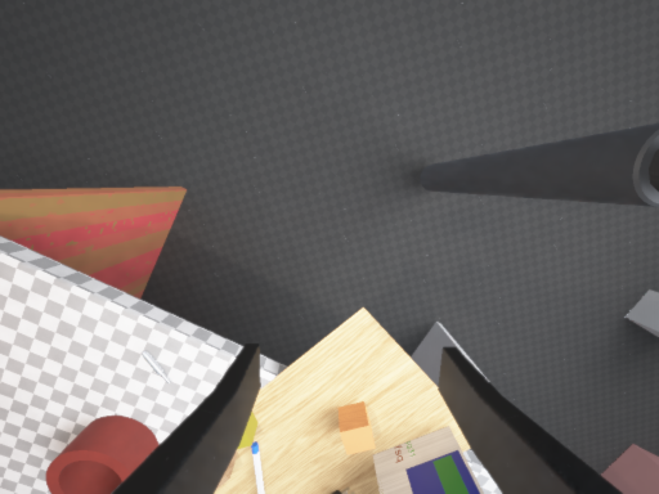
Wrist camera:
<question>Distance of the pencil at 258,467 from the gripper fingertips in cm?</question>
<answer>Straight-line range from the fingertips to the pencil at 258,467: 38.0 centimetres.</answer>
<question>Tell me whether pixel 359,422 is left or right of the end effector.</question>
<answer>Pixel 359,422 is positioned to the gripper's right.</answer>
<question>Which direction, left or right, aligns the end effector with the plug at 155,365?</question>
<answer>Aligning the TCP with the plug at 155,365 requires a shift to the left.</answer>
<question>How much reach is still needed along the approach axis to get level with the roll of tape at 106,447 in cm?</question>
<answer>Looking down the gripper's axis, the fingertips are behind the roll of tape at 106,447 by 15.9 centimetres.</answer>
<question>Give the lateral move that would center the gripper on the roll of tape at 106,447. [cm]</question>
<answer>Compared with the fingertips, the roll of tape at 106,447 sits off to the side by 28.0 centimetres left.</answer>
